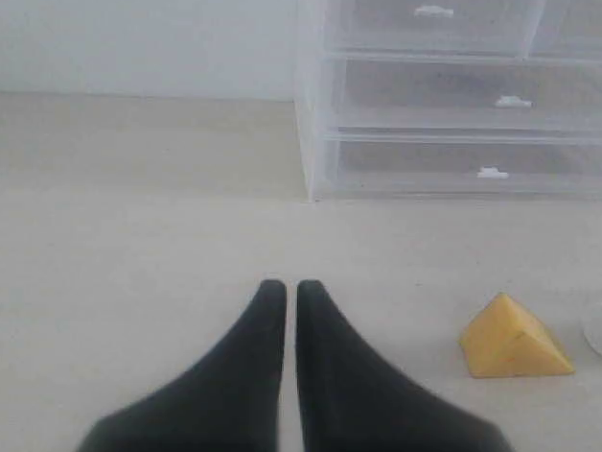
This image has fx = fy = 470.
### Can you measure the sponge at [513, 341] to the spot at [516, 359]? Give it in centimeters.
1.8 cm

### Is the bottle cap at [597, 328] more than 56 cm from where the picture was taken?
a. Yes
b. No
b.

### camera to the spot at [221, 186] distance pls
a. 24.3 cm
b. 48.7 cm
b.

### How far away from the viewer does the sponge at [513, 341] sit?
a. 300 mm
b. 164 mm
a.

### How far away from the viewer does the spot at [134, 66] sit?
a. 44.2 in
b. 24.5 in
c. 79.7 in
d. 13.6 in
b.

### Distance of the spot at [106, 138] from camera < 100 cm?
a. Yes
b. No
a.

